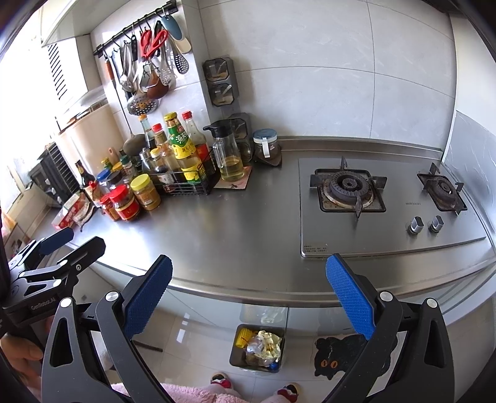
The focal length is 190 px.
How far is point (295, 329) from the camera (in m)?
0.660
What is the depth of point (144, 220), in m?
0.562
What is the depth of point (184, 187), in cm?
60.9
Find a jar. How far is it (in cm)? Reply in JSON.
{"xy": [145, 192], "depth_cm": 55.0}
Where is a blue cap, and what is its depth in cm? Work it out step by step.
Pixel: (264, 133)
Edge pixels: (252, 135), (276, 132)
Apparent size = √((276 − 252)² + (135 − 132)²) = 24 px
Actual size ≈ 8.4 cm
Distance from the camera = focal length × actual size ÷ apparent size = 190 × 8.4 ÷ 24 = 66.5 cm
